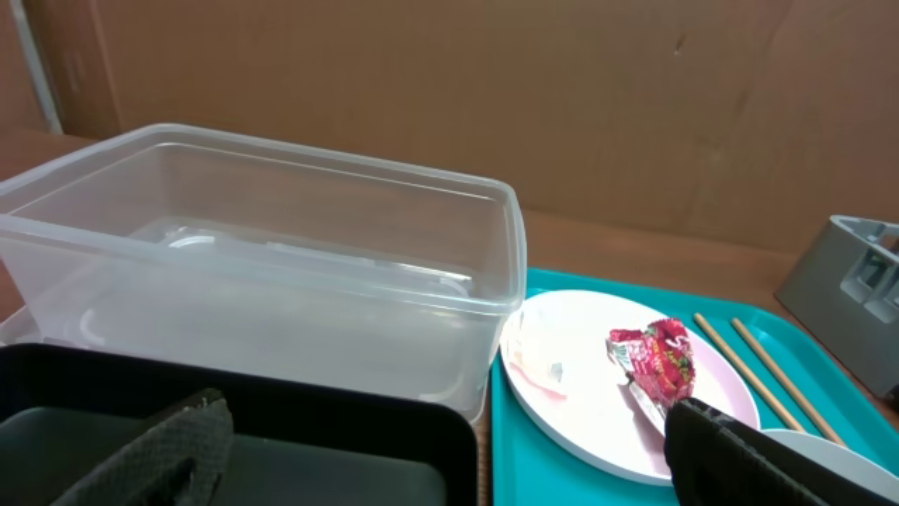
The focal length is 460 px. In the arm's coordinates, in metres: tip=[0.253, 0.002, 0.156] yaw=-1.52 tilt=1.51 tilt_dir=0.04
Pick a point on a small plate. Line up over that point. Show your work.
Small plate: at (579, 402)
Spot straight below the gripper: below the picture
Gap right in the picture ~ 0.119 m
Gap up in the picture ~ 0.160 m
Picture right, in the arm's axes = (cos(yaw), sin(yaw)) = (cos(-1.52), sin(-1.52)) = (0.051, -0.999)
Picture up, in the arm's axes = (-sin(yaw), cos(yaw)) = (0.999, 0.051)
Move = gap right * picture right + gap up * picture up = 0.119 * (0.051, -0.999) + 0.160 * (0.999, 0.051) = (0.166, -0.111) m
New position = tip + move = (0.253, 0.002) + (0.166, -0.111) = (0.419, -0.109) m
Distance to move = sqrt(0.166**2 + (-0.111)**2) = 0.200 m
Lined up already (within 0.02 m)? 0.200 >= 0.02, so no
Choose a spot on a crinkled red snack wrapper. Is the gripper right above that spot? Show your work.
Crinkled red snack wrapper: at (653, 352)
Spot straight below the gripper: below the picture
Gap right in the picture ~ 0.177 m
Gap up in the picture ~ 0.193 m
Picture right, in the arm's axes = (cos(yaw), sin(yaw)) = (cos(-1.52), sin(-1.52)) = (0.051, -0.999)
Picture up, in the arm's axes = (-sin(yaw), cos(yaw)) = (0.999, 0.051)
Move = gap right * picture right + gap up * picture up = 0.177 * (0.051, -0.999) + 0.193 * (0.999, 0.051) = (0.202, -0.167) m
New position = tip + move = (0.253, 0.002) + (0.202, -0.167) = (0.455, -0.165) m
Distance to move = sqrt(0.202**2 + (-0.167)**2) = 0.262 m
Lined up (within 0.02 m)? 0.262 >= 0.02, so no
